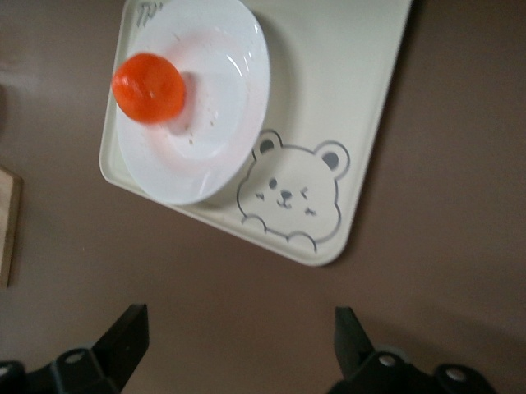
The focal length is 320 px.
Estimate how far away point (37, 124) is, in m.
0.595
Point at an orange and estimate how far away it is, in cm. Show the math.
Pixel: (146, 82)
Edge pixels: (118, 104), (178, 74)
Size in pixels = sqrt((178 - 118)^2 + (104 - 74)^2) = 67 px
Physical size ≈ 7.2 cm
Distance from the camera = focal length * physical size / size in pixels = 320 * 7.2 / 67 = 34.4 cm
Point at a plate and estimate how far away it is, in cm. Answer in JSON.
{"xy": [182, 159], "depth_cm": 38.5}
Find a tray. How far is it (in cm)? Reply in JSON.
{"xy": [289, 201], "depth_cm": 30.5}
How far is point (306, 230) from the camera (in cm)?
29.4
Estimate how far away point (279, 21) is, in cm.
31.7
